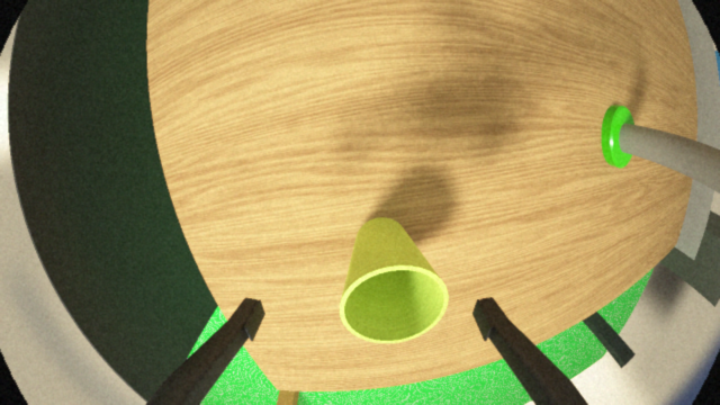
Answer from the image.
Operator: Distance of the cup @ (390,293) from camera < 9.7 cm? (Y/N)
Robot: N.
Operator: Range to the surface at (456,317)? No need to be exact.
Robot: It's about 28 cm away.
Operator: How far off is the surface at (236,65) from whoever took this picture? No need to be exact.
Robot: The depth is 18 cm.
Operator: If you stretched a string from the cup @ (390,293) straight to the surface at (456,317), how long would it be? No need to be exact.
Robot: Close to 15 cm.
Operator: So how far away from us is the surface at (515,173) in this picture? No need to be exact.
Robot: It's about 22 cm away.
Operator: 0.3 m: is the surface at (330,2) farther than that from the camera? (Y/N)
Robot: N.
